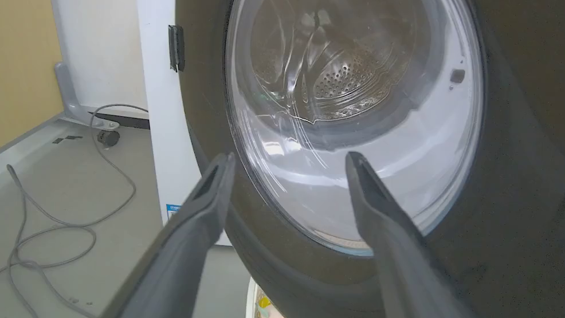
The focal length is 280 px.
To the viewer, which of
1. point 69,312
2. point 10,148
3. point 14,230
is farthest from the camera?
point 10,148

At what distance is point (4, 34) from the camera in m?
0.717

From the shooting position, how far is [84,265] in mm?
622

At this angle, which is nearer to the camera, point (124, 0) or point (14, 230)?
point (14, 230)

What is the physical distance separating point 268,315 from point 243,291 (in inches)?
7.19

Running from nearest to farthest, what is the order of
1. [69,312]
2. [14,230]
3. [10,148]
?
[69,312] < [14,230] < [10,148]

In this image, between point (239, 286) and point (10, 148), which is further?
point (10, 148)

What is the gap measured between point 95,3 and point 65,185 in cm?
56.1

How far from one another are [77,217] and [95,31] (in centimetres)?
59.3

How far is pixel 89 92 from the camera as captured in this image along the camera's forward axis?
39.97 inches

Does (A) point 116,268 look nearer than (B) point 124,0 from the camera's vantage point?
Yes

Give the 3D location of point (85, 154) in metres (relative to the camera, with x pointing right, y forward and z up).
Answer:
(-0.651, 0.936, 0.013)

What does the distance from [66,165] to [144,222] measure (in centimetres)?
38.4

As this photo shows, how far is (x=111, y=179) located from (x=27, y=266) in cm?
30.0

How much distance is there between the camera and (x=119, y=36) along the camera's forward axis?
89.9 cm

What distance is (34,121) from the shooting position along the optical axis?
874 millimetres

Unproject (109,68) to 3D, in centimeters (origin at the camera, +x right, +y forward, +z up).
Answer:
(-60.2, 96.3, 31.3)

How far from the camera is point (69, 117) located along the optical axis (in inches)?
38.69

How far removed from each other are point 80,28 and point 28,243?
0.666 meters

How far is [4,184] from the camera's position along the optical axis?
0.791 m

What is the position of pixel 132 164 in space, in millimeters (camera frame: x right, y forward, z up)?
(-484, 917, -16)

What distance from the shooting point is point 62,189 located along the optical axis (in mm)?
797

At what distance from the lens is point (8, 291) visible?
21.83 inches
